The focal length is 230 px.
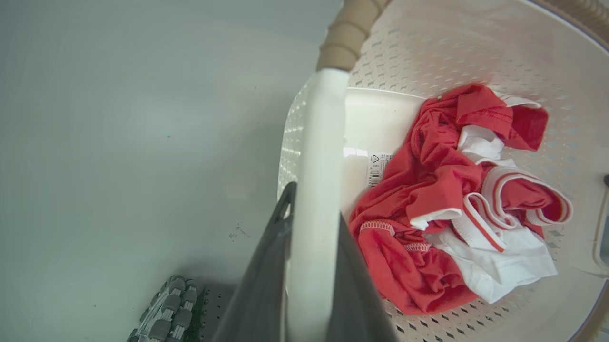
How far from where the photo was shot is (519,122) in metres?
0.211

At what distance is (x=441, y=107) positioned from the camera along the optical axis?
0.702 feet

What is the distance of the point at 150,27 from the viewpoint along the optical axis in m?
0.318

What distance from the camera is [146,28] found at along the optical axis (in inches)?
12.46

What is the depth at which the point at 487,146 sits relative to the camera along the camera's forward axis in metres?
0.205

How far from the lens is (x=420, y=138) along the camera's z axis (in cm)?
22.2

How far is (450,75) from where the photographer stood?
196 millimetres

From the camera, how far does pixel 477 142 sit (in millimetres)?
206

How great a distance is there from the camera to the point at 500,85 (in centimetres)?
19.8
